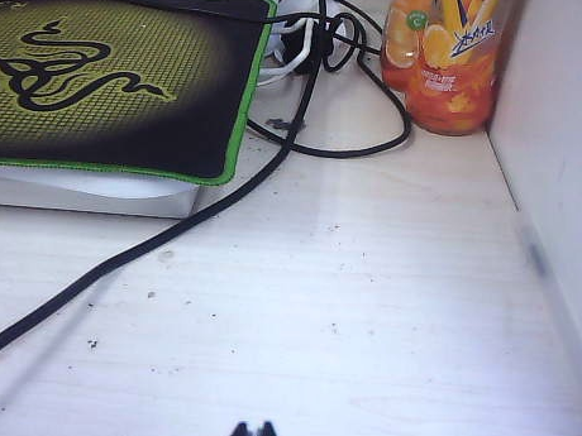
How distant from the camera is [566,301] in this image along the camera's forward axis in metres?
0.30

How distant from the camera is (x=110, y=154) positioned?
0.28 metres

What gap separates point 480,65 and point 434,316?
0.20 meters

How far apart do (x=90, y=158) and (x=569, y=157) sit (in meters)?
0.25

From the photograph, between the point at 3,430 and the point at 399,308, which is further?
the point at 399,308

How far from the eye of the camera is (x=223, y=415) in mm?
252

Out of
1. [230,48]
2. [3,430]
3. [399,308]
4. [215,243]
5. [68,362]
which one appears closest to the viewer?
[3,430]

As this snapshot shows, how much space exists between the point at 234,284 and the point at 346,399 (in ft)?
0.29

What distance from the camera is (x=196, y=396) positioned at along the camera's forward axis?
0.848 ft

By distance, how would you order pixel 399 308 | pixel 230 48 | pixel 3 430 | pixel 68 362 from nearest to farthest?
pixel 3 430 → pixel 68 362 → pixel 399 308 → pixel 230 48

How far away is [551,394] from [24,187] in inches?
11.39

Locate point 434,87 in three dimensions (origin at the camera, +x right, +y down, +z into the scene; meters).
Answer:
(0.107, -0.098, 0.425)

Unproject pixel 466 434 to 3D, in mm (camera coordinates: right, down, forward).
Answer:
(76, 93, 250)

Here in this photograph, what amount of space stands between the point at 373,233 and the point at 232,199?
92 millimetres

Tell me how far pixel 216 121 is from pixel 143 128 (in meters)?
0.04

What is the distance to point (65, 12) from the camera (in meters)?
0.43

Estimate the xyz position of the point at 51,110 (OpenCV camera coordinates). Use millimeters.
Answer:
(-129, -58, 314)

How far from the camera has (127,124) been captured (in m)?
0.30

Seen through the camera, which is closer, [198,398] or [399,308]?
[198,398]

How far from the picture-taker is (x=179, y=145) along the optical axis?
293 mm

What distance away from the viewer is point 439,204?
1.229 feet

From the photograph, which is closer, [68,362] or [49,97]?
[68,362]

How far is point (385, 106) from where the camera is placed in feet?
1.56
